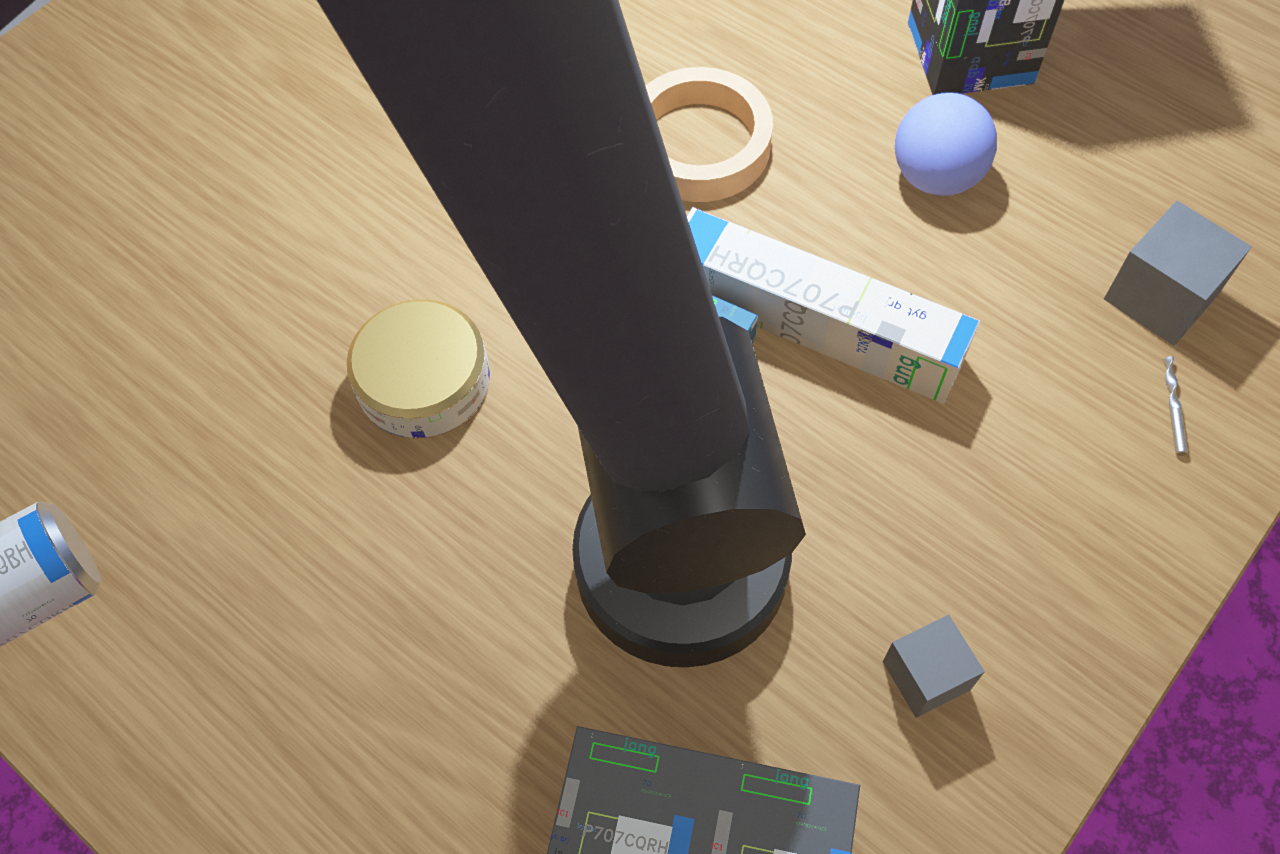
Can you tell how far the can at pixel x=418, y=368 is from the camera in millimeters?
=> 758 mm.
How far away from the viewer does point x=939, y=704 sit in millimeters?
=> 685 mm.
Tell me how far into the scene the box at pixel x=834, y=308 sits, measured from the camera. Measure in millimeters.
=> 758 mm.
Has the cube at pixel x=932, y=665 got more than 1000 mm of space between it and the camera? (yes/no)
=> No.
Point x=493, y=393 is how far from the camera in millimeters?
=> 789 mm.
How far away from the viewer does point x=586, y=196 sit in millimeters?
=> 358 mm.
